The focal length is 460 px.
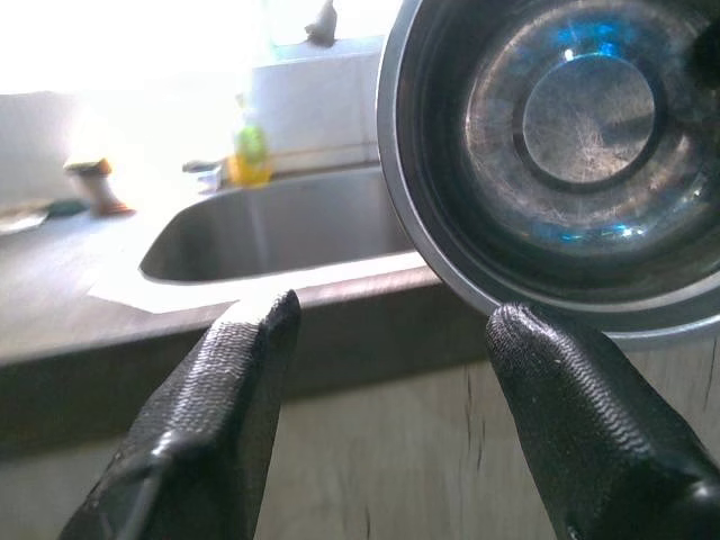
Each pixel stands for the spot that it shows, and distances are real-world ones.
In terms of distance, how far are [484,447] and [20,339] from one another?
0.427 metres

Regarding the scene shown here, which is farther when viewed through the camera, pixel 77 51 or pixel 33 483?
pixel 77 51

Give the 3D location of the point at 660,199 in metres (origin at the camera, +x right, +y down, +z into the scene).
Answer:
(0.120, -0.027, 0.184)

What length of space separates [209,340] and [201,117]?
83.9 centimetres

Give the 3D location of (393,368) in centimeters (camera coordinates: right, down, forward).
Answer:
(2.5, 8.3, 37.9)

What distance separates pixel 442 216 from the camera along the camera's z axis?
18.7 centimetres

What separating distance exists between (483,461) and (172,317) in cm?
34.2

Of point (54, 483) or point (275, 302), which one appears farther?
point (54, 483)

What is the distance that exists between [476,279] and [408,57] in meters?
0.085

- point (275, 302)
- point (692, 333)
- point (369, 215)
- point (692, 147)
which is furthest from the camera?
point (369, 215)

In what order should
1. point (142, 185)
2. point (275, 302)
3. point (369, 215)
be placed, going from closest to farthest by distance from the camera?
point (275, 302) < point (142, 185) < point (369, 215)

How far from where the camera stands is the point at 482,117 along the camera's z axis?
195 mm

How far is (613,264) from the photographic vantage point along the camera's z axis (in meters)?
0.185

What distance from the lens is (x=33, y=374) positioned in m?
0.328

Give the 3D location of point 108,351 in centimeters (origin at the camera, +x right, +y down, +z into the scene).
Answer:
(-18.5, 6.1, 33.2)

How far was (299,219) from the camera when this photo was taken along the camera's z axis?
2.756 feet

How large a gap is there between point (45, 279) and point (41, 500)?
0.706 feet

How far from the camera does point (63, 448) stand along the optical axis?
0.367 metres

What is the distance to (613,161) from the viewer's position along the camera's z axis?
0.191m

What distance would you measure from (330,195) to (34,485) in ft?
1.940

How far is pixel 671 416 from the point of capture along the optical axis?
0.061 m

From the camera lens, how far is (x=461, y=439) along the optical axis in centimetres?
45.9

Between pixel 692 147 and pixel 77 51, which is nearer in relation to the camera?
pixel 692 147
